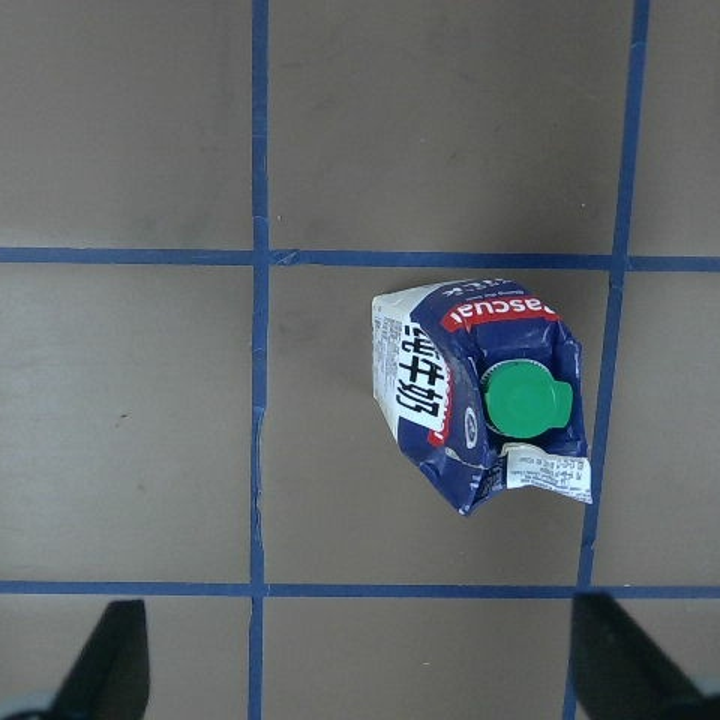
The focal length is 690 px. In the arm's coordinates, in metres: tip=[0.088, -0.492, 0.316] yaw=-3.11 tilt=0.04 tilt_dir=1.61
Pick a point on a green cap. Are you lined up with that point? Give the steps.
Green cap: pixel (528, 404)
Spot straight below the gripper: (322, 383)
Error right in the picture ~ 0.080 m
Error up in the picture ~ 0.022 m (as if seen from straight overhead; perspective puts the point's pixel below the landing spot)
Picture right, in the arm's axes = (cos(yaw), sin(yaw)) = (cos(-3.11), sin(-3.11)) = (-1.000, -0.032)
Picture up, in the arm's axes = (-sin(yaw), cos(yaw)) = (0.032, -1.000)
Move = error right * picture right + error up * picture up = 0.080 * (-1.000, -0.032) + 0.022 * (0.032, -1.000) = (-0.079, -0.025) m
New position = tip + move = (0.088, -0.492) + (-0.079, -0.025) = (0.009, -0.517) m
Length of the move = sqrt((-0.079)**2 + (-0.025)**2) = 0.083 m
Lined up (within 0.02 m)? 0.083 >= 0.02, so no
